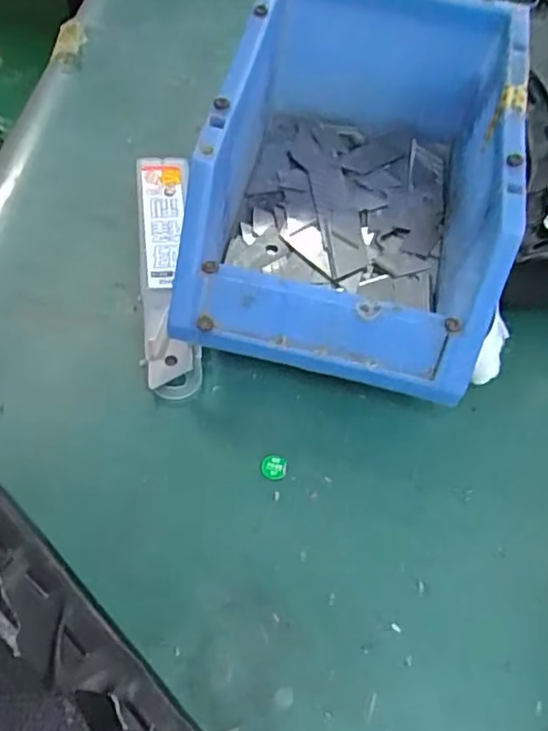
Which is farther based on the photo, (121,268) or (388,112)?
(388,112)

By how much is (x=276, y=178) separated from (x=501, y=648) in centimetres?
22.8

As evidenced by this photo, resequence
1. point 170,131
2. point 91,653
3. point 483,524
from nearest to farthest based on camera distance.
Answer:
point 91,653 → point 483,524 → point 170,131

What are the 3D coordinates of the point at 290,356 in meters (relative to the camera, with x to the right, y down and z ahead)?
(0.006, -0.004, 0.253)

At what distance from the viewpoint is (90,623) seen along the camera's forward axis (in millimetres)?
173

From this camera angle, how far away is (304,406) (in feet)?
0.89

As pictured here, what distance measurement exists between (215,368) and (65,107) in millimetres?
171

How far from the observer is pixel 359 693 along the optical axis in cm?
21.6

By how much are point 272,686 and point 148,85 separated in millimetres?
304

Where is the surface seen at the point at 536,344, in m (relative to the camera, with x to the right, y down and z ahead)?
(0.120, -0.009, 0.305)

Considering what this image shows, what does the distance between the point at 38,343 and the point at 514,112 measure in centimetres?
21.3

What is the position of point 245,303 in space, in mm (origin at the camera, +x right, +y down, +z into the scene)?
(-11, -23, 247)

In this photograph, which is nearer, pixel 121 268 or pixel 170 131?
pixel 121 268

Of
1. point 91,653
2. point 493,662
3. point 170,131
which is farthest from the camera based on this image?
point 170,131

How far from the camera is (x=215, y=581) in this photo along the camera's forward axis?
23.0cm

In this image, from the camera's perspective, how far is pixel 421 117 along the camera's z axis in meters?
0.35

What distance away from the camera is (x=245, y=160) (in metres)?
0.30

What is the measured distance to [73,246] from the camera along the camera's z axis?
0.996 ft

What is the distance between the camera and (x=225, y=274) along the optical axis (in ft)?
0.80

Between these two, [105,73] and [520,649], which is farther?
[105,73]

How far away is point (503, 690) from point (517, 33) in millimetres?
260

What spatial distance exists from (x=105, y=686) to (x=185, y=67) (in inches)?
12.54

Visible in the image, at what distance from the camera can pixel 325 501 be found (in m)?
0.25
